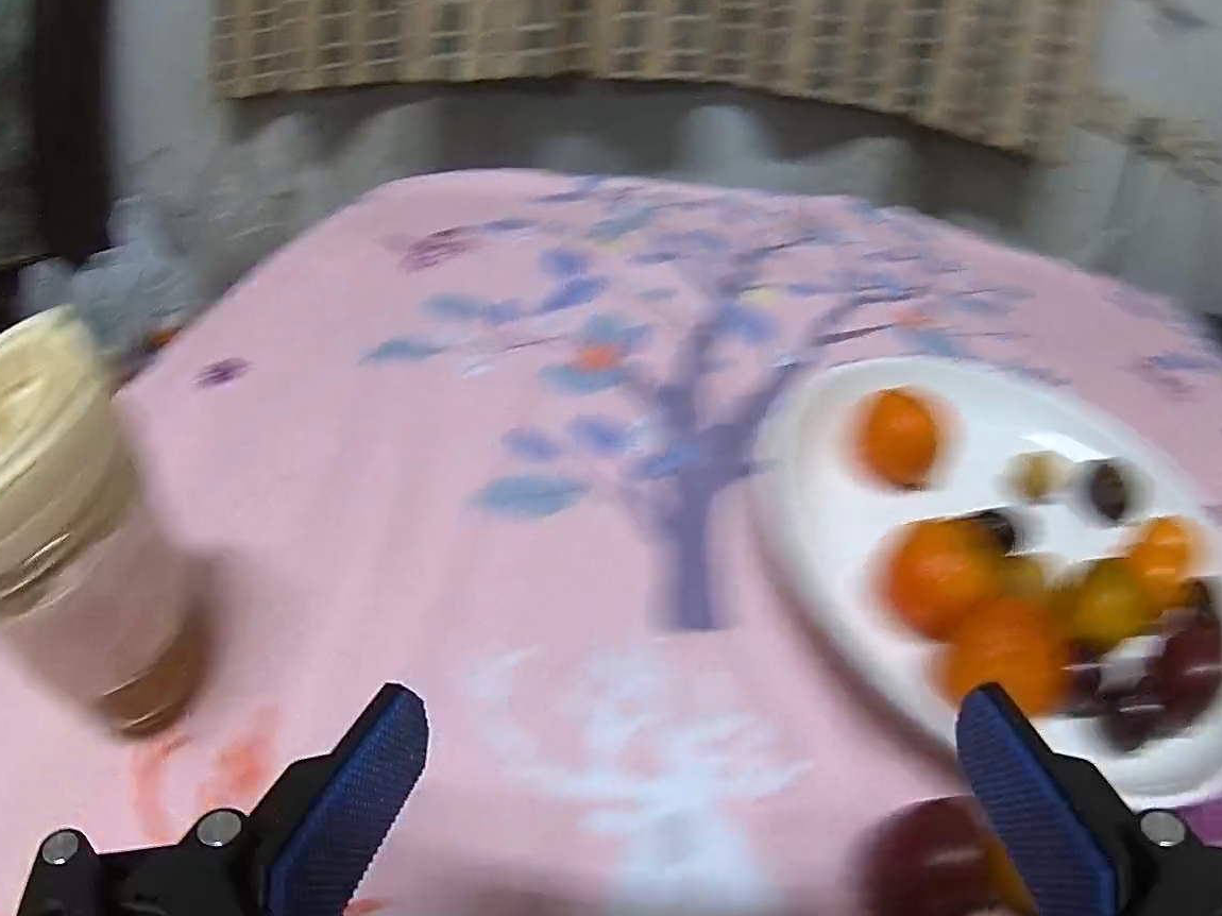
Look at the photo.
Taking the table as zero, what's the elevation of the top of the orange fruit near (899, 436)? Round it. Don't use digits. four centimetres
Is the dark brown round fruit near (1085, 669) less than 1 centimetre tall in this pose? nope
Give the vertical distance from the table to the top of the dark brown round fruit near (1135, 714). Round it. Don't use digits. three centimetres
